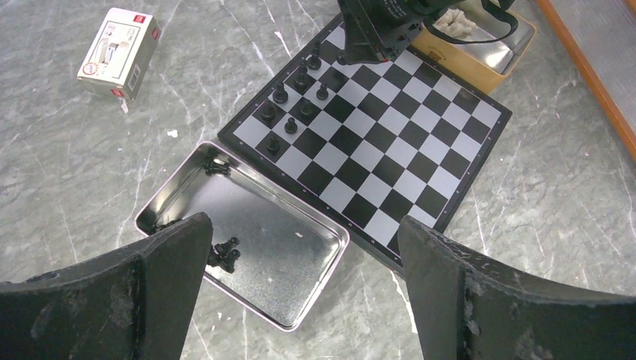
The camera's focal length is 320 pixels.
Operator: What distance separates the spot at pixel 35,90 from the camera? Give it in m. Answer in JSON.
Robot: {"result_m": 0.397}
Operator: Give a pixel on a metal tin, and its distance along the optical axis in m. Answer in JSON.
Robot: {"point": [315, 225], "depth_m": 0.377}
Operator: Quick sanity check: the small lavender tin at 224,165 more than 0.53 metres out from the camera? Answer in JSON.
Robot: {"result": null}
